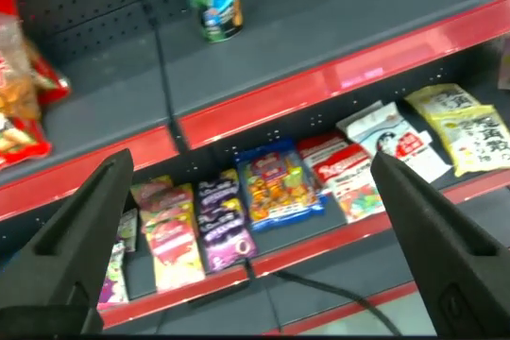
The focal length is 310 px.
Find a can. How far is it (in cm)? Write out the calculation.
Position in the image: (224, 25)
Opposite edges: (199, 21), (242, 21)
Apparent size = 242 - 199 = 43 px
Actual size ≈ 6.3 cm
Depth = focal length * actual size / apparent size = 310 * 6.3 / 43 = 45.4 cm
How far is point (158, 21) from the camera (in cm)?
56.6
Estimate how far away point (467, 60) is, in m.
0.812
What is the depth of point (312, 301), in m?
0.957
